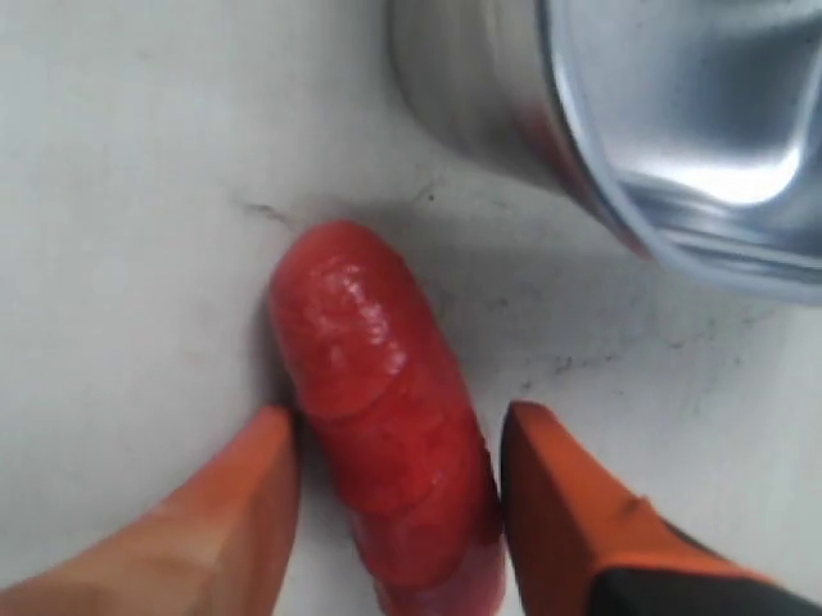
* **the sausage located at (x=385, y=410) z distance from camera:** 99 mm
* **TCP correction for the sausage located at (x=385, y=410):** 3 mm left / 19 mm up
